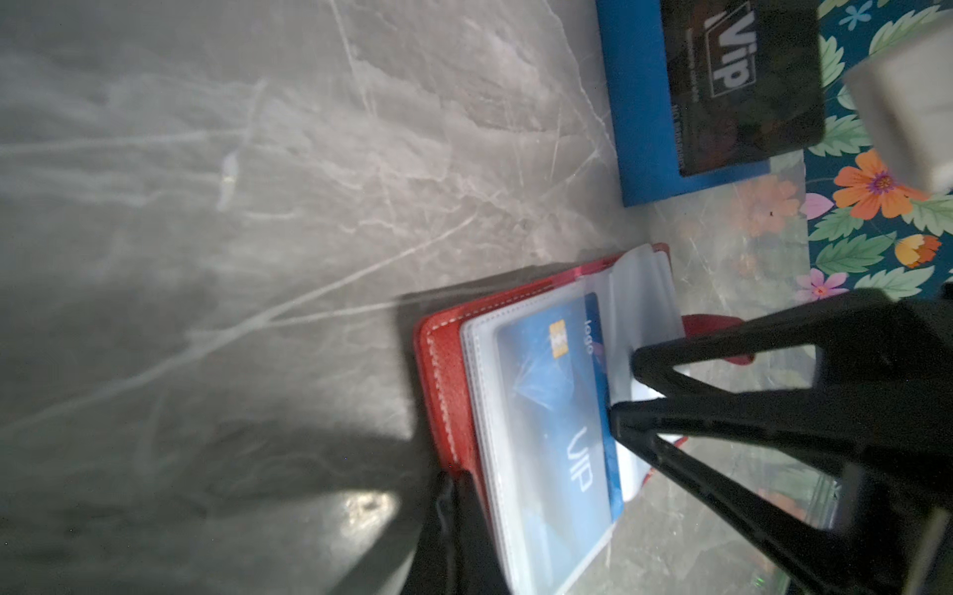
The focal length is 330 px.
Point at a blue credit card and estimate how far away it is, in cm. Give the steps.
Position in the image: (551, 348)
Endpoints: (545, 309), (579, 561)
Size in the image = sqrt((579 - 545)^2 + (561 - 309)^2) = 254 px
Real size: about 8.6 cm
Distance = focal length * real size / size in the image = 330 * 8.6 / 254 = 11.2 cm
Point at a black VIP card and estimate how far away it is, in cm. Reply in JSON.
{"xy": [742, 54], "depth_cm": 13.4}
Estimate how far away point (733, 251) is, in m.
0.246
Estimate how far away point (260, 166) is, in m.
0.069
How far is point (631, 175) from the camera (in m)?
0.153
